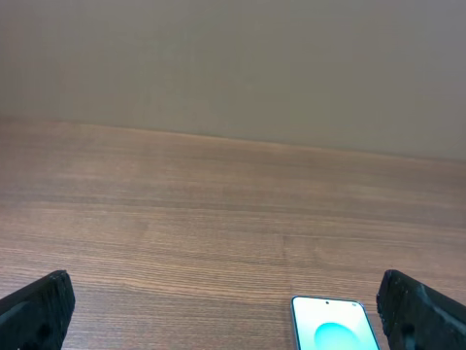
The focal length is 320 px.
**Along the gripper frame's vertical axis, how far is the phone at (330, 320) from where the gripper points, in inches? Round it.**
Down 6 inches

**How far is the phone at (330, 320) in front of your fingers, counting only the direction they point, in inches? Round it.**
5 inches

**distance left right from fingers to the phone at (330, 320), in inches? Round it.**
Right 4 inches

